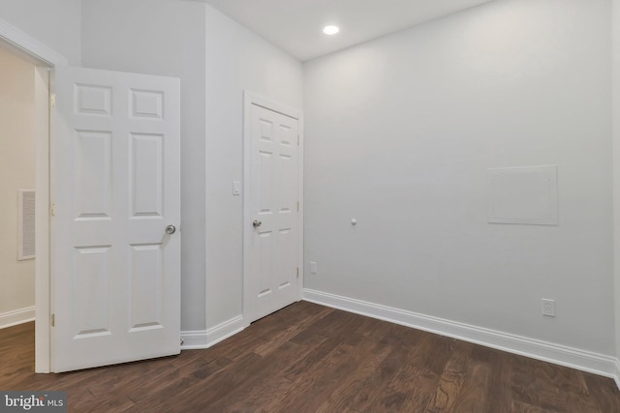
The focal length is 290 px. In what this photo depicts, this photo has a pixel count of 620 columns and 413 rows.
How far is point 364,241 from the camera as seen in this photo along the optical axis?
9.68 ft

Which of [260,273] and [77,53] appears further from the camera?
[260,273]

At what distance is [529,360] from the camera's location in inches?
83.1

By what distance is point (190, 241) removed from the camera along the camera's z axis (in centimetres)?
227

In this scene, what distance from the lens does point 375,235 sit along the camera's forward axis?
113 inches

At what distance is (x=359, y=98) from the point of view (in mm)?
2941

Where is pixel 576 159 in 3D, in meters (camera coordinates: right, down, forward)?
(1.85, -0.33, 2.00)

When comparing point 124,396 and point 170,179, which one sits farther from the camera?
point 170,179

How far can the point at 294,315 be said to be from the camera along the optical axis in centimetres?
292

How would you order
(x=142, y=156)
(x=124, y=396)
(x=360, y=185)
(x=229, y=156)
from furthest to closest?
1. (x=360, y=185)
2. (x=229, y=156)
3. (x=142, y=156)
4. (x=124, y=396)

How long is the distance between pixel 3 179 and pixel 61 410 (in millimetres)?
2266

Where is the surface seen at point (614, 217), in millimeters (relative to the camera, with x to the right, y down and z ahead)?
(1982, 69, 1883)

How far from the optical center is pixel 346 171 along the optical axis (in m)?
3.05

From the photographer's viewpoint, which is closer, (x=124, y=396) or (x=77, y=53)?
(x=124, y=396)

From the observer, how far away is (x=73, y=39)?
204 cm

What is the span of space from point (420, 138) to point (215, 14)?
6.62ft

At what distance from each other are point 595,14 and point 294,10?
2.12 meters

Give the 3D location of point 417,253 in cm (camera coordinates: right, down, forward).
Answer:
(98, 43, 265)

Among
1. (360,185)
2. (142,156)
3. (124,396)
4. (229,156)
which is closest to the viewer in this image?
(124,396)

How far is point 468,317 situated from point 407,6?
2.61m

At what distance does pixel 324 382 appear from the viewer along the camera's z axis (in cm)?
186

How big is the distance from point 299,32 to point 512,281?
9.23ft

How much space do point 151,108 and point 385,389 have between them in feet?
8.01
